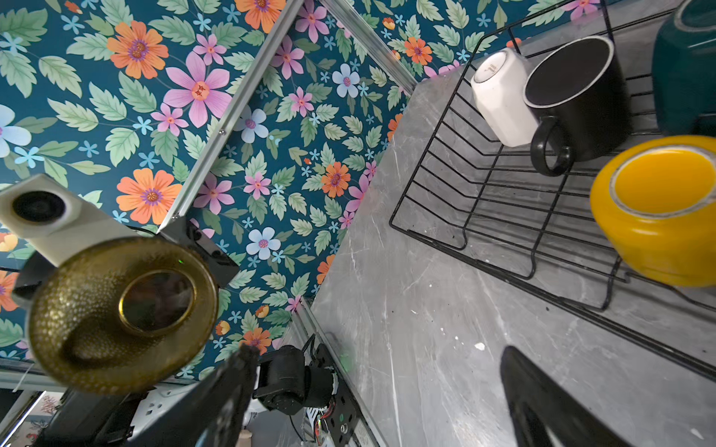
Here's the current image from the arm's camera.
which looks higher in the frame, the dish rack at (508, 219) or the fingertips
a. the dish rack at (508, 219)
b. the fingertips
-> a. the dish rack at (508, 219)
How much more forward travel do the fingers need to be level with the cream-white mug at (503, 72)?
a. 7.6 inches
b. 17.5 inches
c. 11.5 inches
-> c. 11.5 inches
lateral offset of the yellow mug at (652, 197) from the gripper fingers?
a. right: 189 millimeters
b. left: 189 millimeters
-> a. right: 189 millimeters
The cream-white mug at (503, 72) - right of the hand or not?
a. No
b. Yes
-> b. Yes
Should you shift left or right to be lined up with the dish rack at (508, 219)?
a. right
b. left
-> a. right
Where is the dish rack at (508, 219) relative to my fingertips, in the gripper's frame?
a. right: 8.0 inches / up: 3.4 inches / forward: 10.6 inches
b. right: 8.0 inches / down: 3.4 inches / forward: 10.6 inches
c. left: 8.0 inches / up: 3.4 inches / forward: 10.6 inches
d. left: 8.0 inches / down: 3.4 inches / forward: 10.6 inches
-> b. right: 8.0 inches / down: 3.4 inches / forward: 10.6 inches
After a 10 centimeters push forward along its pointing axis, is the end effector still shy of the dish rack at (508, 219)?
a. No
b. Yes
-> b. Yes
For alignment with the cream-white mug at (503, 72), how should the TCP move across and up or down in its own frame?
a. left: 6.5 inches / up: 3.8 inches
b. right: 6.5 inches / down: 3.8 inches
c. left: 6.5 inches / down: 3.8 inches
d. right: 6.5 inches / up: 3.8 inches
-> d. right: 6.5 inches / up: 3.8 inches
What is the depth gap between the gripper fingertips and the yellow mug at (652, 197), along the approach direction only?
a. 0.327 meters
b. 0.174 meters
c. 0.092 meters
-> c. 0.092 meters
